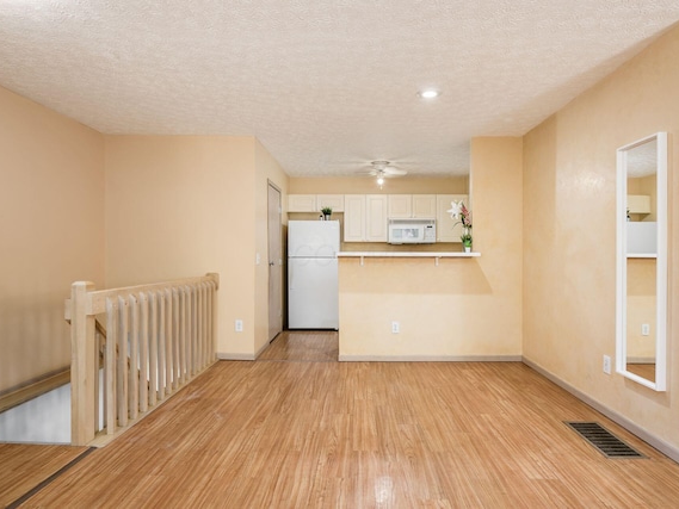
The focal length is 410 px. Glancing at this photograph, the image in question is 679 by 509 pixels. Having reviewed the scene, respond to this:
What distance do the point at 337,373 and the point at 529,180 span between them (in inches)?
107

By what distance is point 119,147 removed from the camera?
4327 mm

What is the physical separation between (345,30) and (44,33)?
1687 mm

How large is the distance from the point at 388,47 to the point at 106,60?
5.86ft

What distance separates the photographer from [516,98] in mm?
3196

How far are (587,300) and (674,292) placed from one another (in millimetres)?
880

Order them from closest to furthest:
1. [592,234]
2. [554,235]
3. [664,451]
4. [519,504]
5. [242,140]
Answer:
[519,504]
[664,451]
[592,234]
[554,235]
[242,140]

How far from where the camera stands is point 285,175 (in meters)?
6.23

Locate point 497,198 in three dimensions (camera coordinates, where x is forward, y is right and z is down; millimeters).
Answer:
(4289, 1669, -593)

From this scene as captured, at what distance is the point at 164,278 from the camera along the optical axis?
14.2ft

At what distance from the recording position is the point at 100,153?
14.1ft

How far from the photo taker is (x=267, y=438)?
247cm

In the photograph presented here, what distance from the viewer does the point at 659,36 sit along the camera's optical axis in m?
2.26

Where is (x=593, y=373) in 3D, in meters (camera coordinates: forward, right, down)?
(2.93, 1.85, 0.87)

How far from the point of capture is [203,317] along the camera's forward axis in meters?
3.98

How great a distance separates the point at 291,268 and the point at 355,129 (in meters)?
2.60

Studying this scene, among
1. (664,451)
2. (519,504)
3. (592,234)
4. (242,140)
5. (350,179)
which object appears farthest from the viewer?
(350,179)

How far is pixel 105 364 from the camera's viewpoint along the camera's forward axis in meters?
2.56

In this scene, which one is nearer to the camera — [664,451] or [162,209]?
[664,451]

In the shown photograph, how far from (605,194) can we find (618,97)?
0.64 meters

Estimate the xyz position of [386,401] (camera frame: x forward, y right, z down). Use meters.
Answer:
(3.10, 0.35, 1.12)

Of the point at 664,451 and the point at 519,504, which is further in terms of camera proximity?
the point at 664,451

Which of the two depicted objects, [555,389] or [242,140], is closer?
[555,389]
